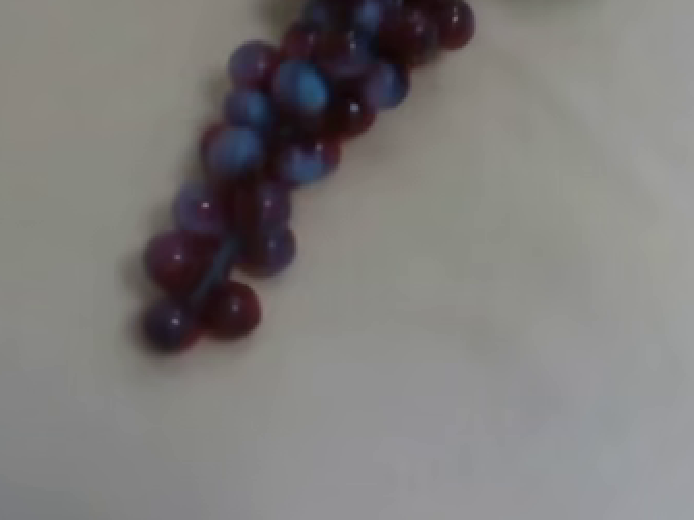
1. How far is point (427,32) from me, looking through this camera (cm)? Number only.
41.9
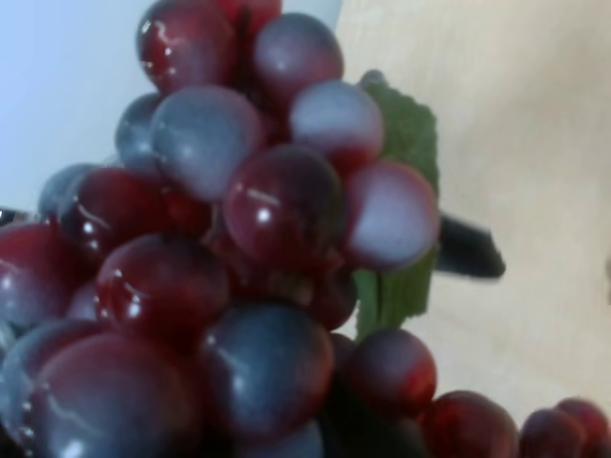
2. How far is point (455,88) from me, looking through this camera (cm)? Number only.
46.9
